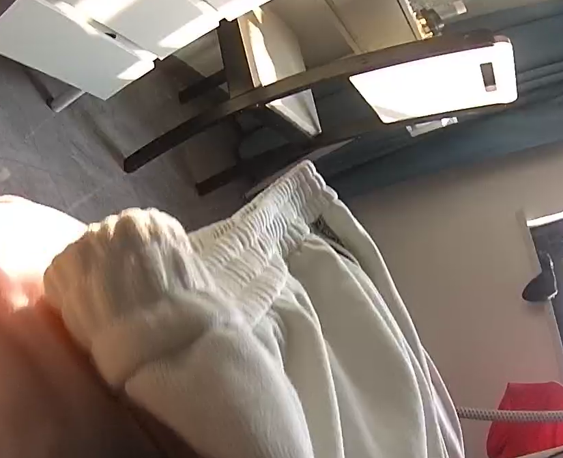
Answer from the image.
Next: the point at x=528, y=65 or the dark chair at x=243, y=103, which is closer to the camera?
The dark chair at x=243, y=103, I think.
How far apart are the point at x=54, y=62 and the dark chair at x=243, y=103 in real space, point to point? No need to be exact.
Estimated: 43 cm.
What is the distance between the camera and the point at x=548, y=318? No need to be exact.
Close to 144 cm.
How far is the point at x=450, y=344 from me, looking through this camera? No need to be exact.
156 cm from the camera.
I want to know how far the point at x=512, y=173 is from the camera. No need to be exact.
Close to 161 cm.
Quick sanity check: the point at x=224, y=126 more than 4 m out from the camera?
no
